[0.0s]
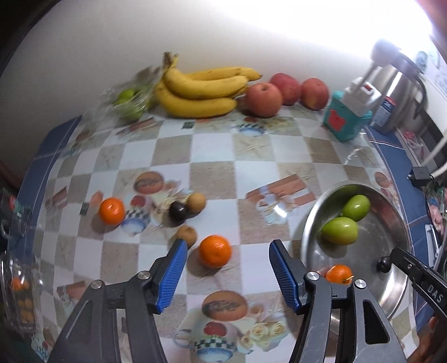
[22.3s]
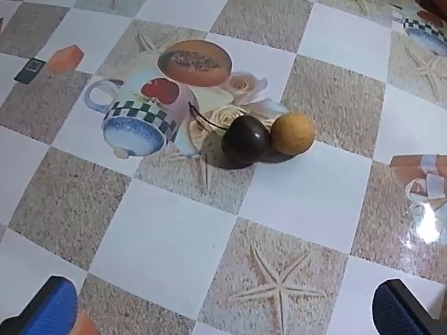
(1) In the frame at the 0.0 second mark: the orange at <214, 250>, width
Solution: 0.037 m.
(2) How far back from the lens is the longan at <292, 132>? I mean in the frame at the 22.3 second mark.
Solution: 0.194 m.
